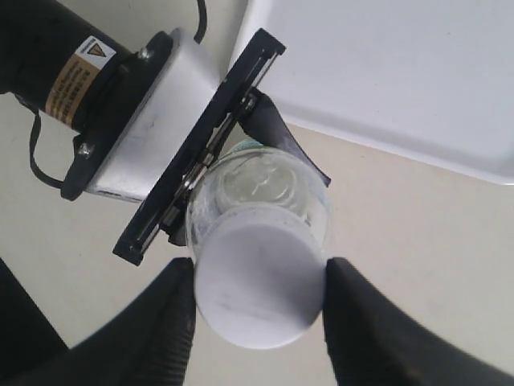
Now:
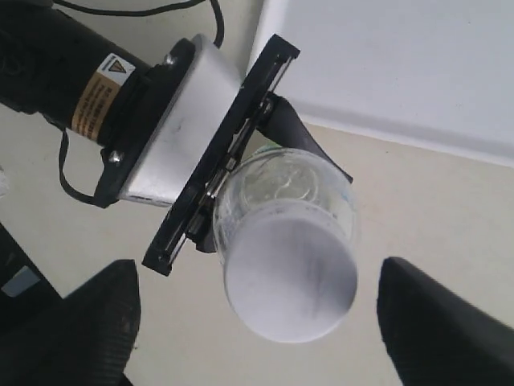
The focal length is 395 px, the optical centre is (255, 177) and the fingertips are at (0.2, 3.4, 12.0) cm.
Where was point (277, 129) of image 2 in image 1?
[258, 126]
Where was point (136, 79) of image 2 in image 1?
[115, 65]
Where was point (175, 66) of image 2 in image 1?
[151, 60]
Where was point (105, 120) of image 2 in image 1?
[81, 104]
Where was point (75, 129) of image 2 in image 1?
[48, 111]
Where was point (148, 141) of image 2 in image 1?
[119, 136]
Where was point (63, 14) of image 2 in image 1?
out of view
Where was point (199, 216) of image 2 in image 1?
[174, 208]
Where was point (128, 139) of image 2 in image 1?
[99, 131]
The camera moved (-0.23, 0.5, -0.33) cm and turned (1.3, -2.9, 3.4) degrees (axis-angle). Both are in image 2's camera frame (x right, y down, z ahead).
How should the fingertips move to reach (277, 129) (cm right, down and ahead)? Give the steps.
In image 1: (258, 126)
Lens distortion: small
Without the rotation = (258, 126) rotated by (-1.3, 2.9, -3.4) degrees = (275, 134)
Parallax in y = 134 - 129 = 5 px, too small to triangulate
Estimated depth ~ 23.6 cm
Right of the camera = (x - centre x) * depth / focal length = (277 - 255) * 23.6 / 395 = 1.3 cm
Down from the camera = (y - centre y) * depth / focal length = (129 - 177) * 23.6 / 395 = -2.9 cm
From the fingertips = (right, down, depth) - fingertips = (1.3, -2.9, 23.6) - (0.2, 3.4, 12.0) = (1.1, -6.3, 11.6) cm
Is that point where the fingertips would close? no
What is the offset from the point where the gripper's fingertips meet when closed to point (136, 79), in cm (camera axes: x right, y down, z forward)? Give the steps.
In image 1: (115, 65)
Lens distortion: small
Without the rotation = (115, 65) rotated by (-1.3, 2.9, -3.4) degrees = (132, 84)
Parallax in y = 84 - 79 = 5 px, too small to triangulate
Estimated depth ~ 22.5 cm
Right of the camera = (x - centre x) * depth / focal length = (136 - 255) * 22.5 / 395 = -6.8 cm
Down from the camera = (y - centre y) * depth / focal length = (79 - 177) * 22.5 / 395 = -5.6 cm
From the fingertips = (right, down, depth) - fingertips = (-6.8, -5.6, 22.5) - (0.2, 3.4, 12.0) = (-7.0, -9.0, 10.5) cm
Is that point where the fingertips would close? no
